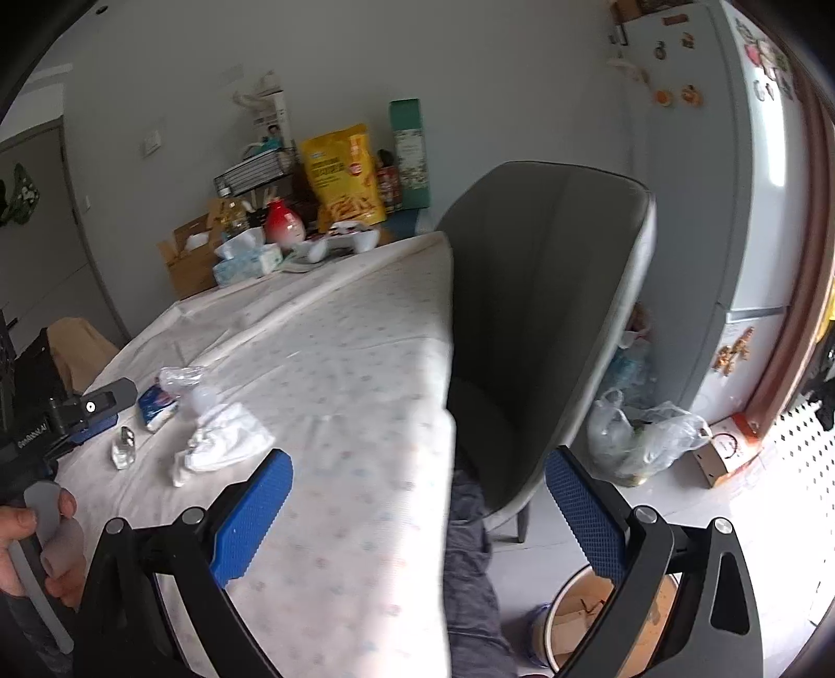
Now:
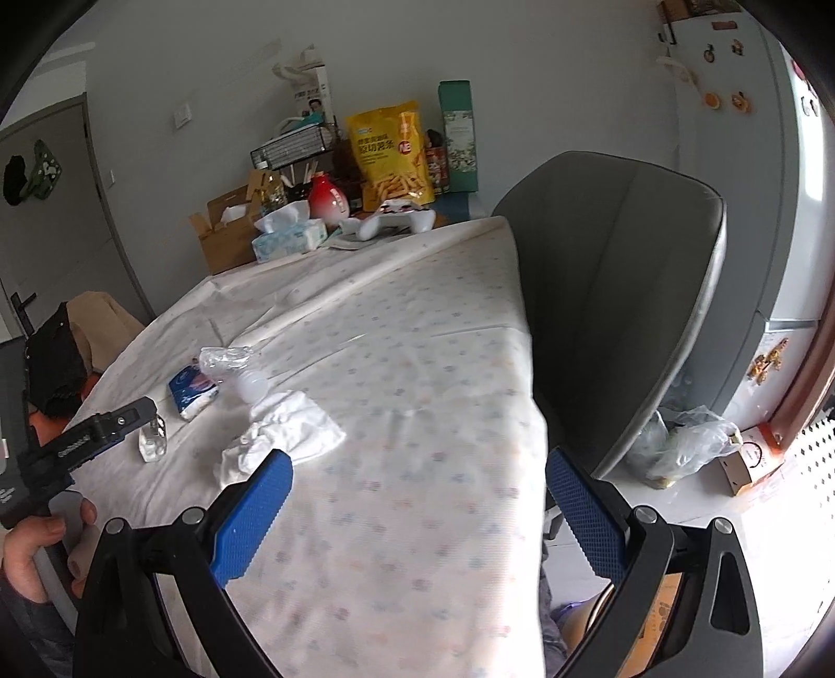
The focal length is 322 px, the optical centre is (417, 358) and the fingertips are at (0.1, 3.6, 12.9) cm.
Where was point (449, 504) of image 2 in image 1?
[350, 494]
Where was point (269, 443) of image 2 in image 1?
[211, 445]
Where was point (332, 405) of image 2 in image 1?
[265, 414]
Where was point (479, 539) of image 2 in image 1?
[373, 525]
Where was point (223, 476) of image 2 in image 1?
[176, 475]
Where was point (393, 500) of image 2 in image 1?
[305, 492]
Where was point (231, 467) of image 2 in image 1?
[181, 466]
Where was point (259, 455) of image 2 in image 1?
[201, 455]
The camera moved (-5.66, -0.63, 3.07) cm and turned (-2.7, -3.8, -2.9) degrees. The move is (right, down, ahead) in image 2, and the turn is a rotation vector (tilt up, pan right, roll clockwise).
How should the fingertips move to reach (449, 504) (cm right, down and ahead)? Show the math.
Same point in image 1: (350, 494)
Lens distortion: too large to triangulate
Depth by eye ~ 18.2 cm
Right of the camera ~ 2.0 cm
Down from the camera ~ 8.9 cm
Offset = (right, down, depth) - fingertips = (2.0, 8.9, 18.2) - (0.1, 3.6, 12.9) = (1.9, 5.3, 5.3) cm
Would the fingertips close on that exact spot? no
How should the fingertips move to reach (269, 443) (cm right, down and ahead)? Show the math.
Same point in image 1: (211, 445)
Lens distortion: too large to triangulate
Depth by eye ~ 20.8 cm
Right of the camera ~ -10.7 cm
Down from the camera ~ 6.2 cm
Offset = (right, down, depth) - fingertips = (-10.7, 6.2, 20.8) - (0.1, 3.6, 12.9) = (-10.8, 2.6, 7.9) cm
Would the fingertips close on that exact spot? no
